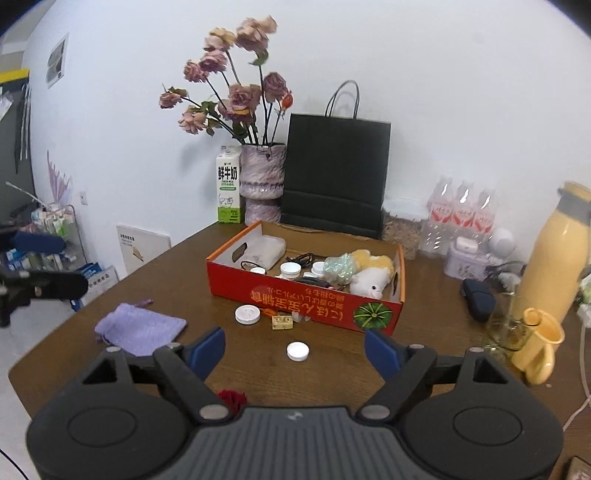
**Question:** What's the camera depth reading for the brown wooden table at pixel (x=332, y=373)? Tell me briefly.
**Answer:** The distance from the camera to the brown wooden table at pixel (x=332, y=373) is 34.8 cm.

**Question:** Along the viewing direction, how far away is the white cap at pixel (x=297, y=350)? Tell me briefly.
**Answer:** The estimated depth of the white cap at pixel (x=297, y=350) from the camera is 37.1 cm.

**Question:** What's the camera's distance to the spot at (x=467, y=115)? Tell me briefly.
**Answer:** The distance from the camera to the spot at (x=467, y=115) is 51.9 cm.

**Question:** does the spot at (x=453, y=57) sit further than 100 cm away from the lens
Reply YES or NO.
**Answer:** NO

